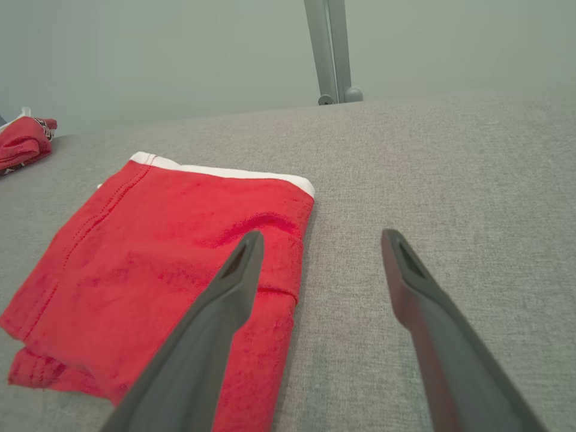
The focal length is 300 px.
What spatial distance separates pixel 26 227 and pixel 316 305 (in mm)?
319

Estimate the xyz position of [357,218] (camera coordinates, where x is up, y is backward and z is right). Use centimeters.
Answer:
(-0.2, -21.6, 5.1)

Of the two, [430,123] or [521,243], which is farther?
[430,123]

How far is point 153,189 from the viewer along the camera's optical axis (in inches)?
8.58

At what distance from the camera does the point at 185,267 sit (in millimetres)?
169

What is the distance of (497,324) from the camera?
14.9 cm

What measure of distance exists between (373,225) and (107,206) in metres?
0.184

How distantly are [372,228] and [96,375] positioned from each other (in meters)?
0.174

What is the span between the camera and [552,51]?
1.449ft

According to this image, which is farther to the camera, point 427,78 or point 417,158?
point 427,78

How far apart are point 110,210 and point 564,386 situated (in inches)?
10.91

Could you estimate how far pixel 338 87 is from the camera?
0.597m

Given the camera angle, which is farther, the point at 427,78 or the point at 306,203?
the point at 427,78

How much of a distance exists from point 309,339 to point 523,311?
0.391ft

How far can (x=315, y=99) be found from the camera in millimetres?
584

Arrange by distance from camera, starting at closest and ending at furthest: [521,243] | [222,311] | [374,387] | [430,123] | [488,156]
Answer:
[222,311] → [374,387] → [521,243] → [488,156] → [430,123]

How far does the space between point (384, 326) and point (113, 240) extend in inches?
6.70

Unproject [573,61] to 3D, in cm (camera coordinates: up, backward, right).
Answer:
(26.1, -44.2, 48.0)

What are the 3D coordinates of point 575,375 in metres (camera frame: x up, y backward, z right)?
(-0.077, -0.127, 0.139)

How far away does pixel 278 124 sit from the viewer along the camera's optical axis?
341mm

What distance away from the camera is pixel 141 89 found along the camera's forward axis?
0.643 metres

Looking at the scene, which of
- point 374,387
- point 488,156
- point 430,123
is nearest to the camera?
point 374,387

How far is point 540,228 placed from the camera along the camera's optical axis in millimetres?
178
